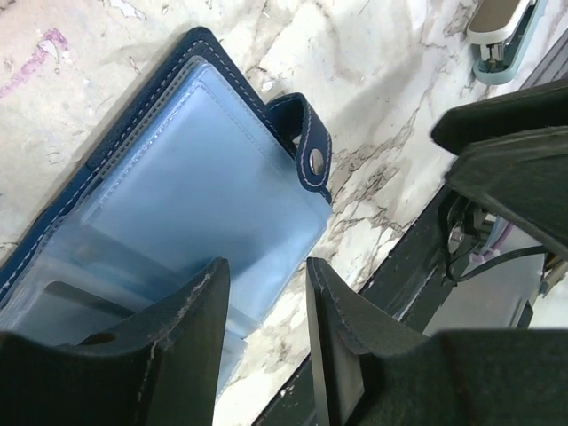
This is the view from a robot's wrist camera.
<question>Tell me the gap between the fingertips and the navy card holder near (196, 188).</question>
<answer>4.2 cm.</answer>
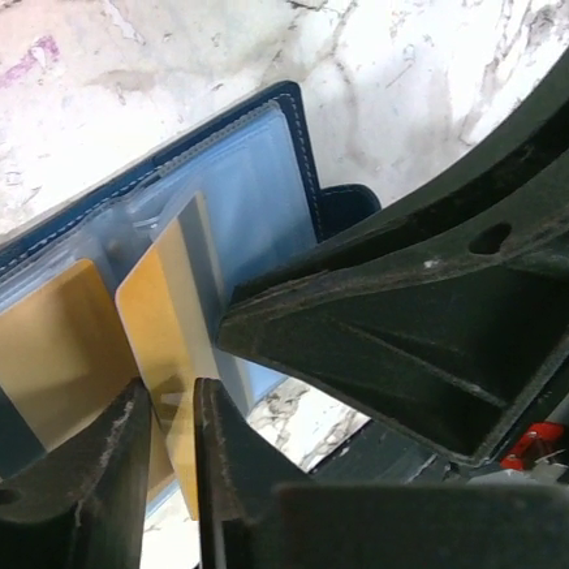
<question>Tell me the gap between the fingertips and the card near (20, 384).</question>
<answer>3.9 cm.</answer>
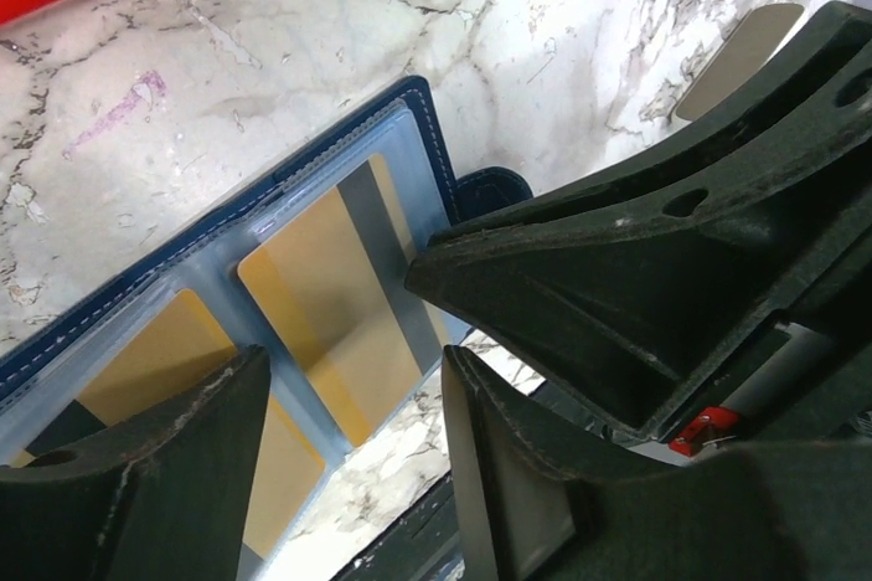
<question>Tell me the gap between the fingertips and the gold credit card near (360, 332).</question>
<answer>2.0 cm.</answer>
